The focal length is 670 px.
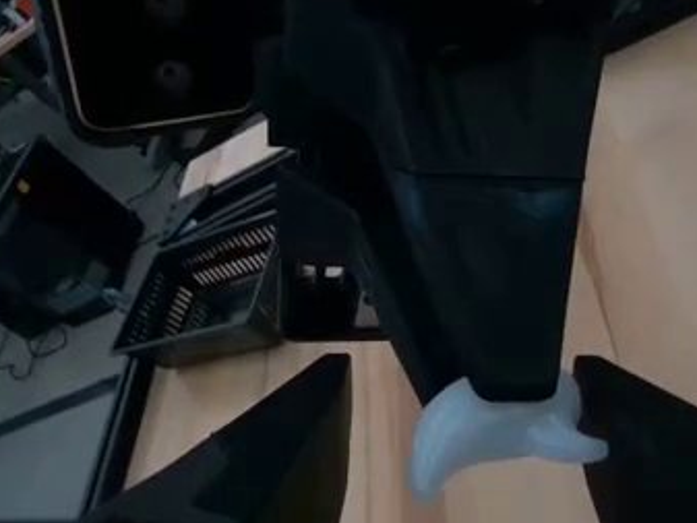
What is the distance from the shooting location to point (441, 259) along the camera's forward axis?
9.6 cm

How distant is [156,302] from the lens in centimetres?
61.4

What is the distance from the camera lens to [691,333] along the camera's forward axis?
341mm

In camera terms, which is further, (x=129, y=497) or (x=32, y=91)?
(x=32, y=91)

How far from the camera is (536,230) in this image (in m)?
0.10

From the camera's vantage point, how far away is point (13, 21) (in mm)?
2956

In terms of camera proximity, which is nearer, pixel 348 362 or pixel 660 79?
pixel 348 362

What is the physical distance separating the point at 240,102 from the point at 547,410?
0.359 ft

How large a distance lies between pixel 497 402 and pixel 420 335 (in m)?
0.02

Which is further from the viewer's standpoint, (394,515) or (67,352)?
(67,352)

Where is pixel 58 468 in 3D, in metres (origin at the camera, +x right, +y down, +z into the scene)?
(-0.917, 0.662, 2.219)

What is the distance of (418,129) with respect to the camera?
104 mm

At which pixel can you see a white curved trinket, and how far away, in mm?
[505,443], 90 mm

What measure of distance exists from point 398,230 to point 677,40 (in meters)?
0.46

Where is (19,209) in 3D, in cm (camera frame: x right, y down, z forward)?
(-113.0, -17.8, 243.7)

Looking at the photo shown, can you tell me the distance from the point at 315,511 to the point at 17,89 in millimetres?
4495

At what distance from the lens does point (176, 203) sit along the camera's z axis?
0.77 meters

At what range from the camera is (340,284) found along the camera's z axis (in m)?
0.21
